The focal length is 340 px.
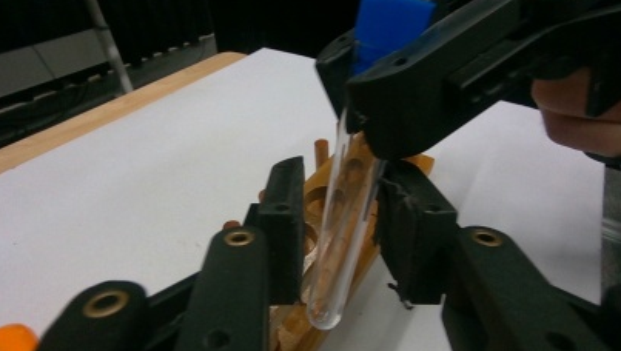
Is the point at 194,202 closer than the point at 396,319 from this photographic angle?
No

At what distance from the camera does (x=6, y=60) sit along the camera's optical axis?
131.8 centimetres

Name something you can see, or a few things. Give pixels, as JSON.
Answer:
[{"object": "clear test tube", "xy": [339, 219]}]

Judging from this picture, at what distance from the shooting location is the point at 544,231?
0.867 feet

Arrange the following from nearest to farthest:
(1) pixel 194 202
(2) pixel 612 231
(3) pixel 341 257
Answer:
(3) pixel 341 257
(1) pixel 194 202
(2) pixel 612 231

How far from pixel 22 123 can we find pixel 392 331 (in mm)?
2075

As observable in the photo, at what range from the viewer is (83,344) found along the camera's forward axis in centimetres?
4.8

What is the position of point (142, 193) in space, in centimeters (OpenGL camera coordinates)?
(-15.7, -1.7, -31.2)

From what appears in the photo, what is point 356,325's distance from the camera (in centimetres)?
21.0

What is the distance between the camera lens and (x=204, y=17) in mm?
2432

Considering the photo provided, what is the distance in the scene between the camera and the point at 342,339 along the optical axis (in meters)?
0.204

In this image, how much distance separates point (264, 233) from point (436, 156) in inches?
11.92

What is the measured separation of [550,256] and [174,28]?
2.541m

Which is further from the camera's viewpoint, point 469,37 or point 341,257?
point 341,257

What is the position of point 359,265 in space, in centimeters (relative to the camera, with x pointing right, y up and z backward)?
(3.4, -6.2, -22.9)

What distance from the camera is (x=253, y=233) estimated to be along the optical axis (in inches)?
2.84

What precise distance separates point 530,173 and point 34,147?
55.7 centimetres

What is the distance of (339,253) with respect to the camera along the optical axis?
93 millimetres
